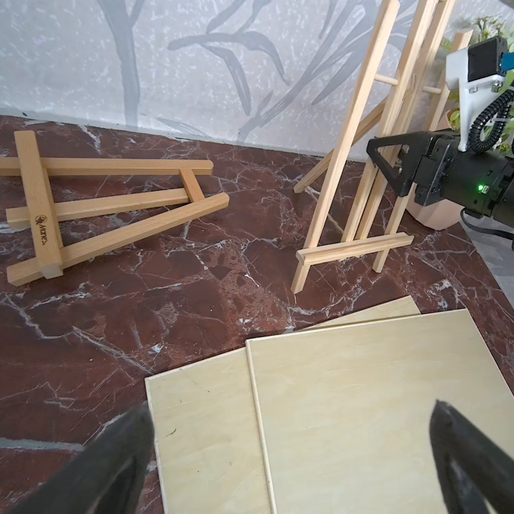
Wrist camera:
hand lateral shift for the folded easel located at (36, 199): 11.4 inches to the left
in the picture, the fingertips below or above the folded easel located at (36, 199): below
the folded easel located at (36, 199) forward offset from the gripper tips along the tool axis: 10.2 inches
